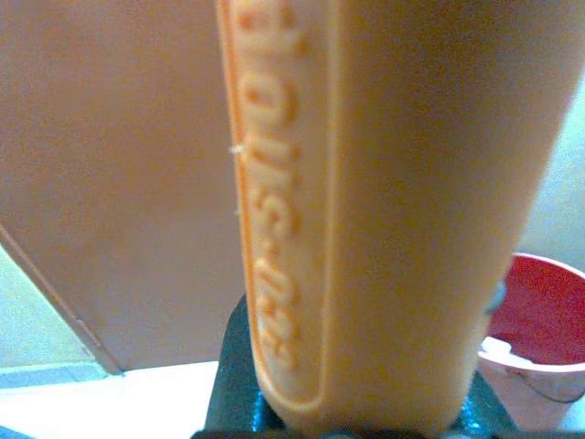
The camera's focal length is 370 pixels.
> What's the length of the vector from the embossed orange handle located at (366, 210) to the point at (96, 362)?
Around 109.6 cm.
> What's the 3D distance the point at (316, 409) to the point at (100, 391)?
Around 104.1 cm.
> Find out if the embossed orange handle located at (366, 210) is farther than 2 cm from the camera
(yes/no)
Yes.
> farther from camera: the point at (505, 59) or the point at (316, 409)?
The point at (316, 409).
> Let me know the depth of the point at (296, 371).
Around 6.3 cm.
